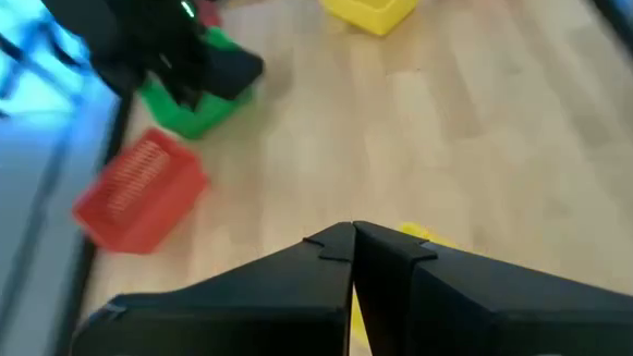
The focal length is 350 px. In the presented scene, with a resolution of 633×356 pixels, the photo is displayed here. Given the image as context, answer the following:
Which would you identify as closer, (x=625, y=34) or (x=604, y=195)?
(x=604, y=195)

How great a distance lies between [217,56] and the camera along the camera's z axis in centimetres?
35.6

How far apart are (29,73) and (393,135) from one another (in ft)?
10.529

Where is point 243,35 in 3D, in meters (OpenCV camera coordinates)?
(-0.134, -0.262, 0.650)

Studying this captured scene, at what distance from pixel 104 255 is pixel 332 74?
1.364 ft

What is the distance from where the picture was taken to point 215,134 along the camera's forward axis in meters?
0.541

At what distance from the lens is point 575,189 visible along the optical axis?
14.49 inches

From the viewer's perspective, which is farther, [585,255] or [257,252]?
[257,252]

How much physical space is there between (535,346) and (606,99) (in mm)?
504

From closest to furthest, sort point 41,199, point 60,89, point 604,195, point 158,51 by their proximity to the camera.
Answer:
1. point 158,51
2. point 604,195
3. point 41,199
4. point 60,89

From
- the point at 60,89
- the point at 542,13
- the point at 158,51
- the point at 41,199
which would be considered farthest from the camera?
the point at 60,89

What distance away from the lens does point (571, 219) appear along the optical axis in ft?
1.165

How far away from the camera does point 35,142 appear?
215.2 centimetres

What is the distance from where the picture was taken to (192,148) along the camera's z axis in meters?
0.539

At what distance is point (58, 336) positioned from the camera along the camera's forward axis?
0.417 meters

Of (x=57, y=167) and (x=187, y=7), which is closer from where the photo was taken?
(x=187, y=7)

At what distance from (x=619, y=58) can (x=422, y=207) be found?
1.040ft

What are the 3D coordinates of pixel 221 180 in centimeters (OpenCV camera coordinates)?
(-13.2, 0.3, 49.3)

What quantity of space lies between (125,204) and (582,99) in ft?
2.013

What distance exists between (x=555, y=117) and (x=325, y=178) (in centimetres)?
28.5

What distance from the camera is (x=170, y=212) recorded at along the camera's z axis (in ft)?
1.492

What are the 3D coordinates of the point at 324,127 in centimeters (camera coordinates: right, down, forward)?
(1.1, -7.0, 49.4)

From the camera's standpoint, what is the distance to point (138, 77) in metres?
0.320
